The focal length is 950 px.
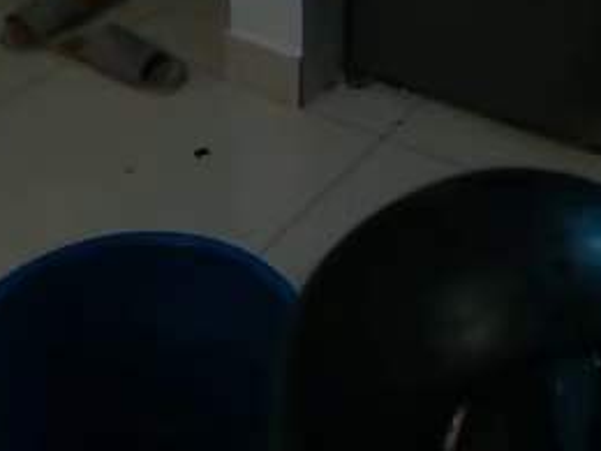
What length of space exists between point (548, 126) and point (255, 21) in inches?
18.43

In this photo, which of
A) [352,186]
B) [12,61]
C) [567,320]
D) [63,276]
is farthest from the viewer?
[12,61]

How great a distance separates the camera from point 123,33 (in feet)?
4.904

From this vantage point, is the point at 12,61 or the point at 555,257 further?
the point at 12,61

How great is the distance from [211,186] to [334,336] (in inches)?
48.70

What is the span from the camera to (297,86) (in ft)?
4.652

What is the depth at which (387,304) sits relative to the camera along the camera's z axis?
0.070 m

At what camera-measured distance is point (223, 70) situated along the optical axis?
152.5 cm

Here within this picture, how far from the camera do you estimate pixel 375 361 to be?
0.068 meters

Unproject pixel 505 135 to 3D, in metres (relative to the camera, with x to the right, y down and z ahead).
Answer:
(0.305, -0.135, 1.371)

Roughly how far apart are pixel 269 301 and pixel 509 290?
2.249 ft

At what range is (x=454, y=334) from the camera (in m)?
0.066

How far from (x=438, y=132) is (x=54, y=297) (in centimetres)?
73.3

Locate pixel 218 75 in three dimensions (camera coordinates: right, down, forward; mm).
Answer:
(-136, -248, 1519)

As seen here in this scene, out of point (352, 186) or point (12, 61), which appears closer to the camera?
point (352, 186)

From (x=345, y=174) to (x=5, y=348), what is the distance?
63.2 centimetres

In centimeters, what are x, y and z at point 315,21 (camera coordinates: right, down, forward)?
(2.1, -30.5, 136.8)

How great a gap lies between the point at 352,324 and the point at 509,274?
12mm

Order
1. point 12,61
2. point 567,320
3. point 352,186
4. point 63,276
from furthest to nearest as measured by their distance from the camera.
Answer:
point 12,61 > point 352,186 > point 63,276 > point 567,320

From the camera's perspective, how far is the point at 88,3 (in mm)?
1644

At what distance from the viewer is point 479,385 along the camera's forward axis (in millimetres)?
66

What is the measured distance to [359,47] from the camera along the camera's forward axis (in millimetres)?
1457
